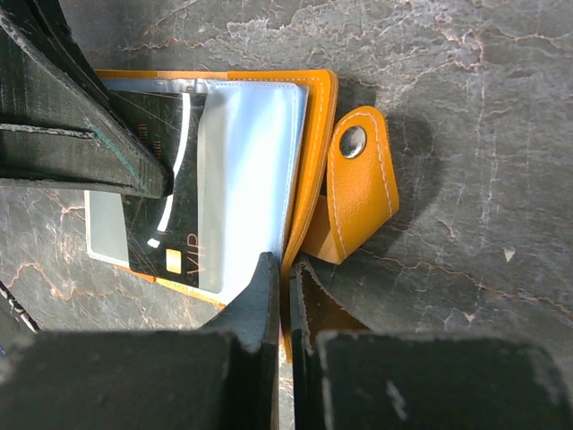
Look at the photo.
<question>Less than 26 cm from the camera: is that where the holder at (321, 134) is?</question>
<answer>Yes</answer>
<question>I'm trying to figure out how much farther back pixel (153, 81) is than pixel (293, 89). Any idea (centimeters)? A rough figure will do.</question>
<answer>5</answer>
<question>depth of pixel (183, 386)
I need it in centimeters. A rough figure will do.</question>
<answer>3</answer>
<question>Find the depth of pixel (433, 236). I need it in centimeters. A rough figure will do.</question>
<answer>12</answer>
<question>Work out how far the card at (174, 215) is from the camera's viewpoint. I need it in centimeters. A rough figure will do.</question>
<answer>17</answer>
